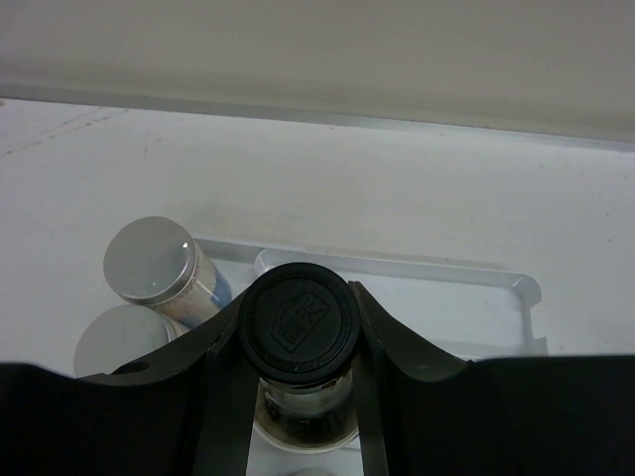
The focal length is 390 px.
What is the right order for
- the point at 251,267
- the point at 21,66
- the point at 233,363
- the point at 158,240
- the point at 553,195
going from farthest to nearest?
1. the point at 21,66
2. the point at 553,195
3. the point at 251,267
4. the point at 158,240
5. the point at 233,363

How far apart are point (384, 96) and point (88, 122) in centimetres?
37.8

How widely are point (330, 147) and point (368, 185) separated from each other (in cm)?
6.9

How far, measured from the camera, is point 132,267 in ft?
0.814

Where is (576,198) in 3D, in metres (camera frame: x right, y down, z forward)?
(0.286, -0.047, 0.429)

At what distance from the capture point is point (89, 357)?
226mm

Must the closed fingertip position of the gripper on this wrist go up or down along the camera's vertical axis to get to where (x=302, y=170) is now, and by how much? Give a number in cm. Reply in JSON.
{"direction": "up", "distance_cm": 10.2}

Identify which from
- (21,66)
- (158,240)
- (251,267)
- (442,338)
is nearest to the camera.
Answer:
(158,240)

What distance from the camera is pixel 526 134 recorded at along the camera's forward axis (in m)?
0.469

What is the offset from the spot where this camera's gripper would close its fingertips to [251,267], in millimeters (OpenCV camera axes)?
(-65, 7, 255)

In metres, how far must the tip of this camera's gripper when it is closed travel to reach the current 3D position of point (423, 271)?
0.251

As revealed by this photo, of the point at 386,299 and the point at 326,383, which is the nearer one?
the point at 326,383

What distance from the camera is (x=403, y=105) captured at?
48.1 cm

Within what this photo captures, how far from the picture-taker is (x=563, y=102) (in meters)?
0.438

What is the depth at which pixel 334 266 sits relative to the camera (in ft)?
1.276

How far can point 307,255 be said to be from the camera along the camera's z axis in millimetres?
376

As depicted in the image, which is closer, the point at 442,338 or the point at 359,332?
the point at 359,332

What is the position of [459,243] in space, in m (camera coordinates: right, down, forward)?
(0.148, 0.002, 0.411)

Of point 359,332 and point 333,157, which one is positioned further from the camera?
point 333,157

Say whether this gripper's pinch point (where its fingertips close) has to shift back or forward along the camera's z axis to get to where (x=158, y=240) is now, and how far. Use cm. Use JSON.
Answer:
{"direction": "forward", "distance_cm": 10.5}

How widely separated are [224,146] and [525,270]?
0.365 m

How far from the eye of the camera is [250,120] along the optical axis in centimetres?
49.1

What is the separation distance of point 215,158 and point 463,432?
46.6 cm

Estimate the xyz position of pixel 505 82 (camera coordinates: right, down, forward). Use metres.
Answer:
(0.205, -0.174, 0.425)

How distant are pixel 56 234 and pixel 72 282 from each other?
0.066 metres

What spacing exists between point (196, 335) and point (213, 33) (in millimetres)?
426

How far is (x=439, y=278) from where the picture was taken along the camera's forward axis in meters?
0.384
